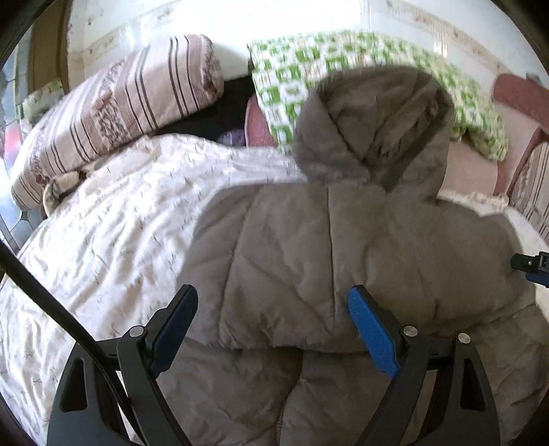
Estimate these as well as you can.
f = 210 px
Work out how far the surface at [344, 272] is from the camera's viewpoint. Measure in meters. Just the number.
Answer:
0.130
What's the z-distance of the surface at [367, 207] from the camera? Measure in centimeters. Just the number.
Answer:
19.0
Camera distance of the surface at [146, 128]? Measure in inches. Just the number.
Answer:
15.1
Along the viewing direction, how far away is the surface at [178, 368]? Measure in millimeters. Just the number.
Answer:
114
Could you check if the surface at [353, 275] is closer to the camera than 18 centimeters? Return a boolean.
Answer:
True
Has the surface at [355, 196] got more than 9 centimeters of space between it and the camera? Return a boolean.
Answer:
True
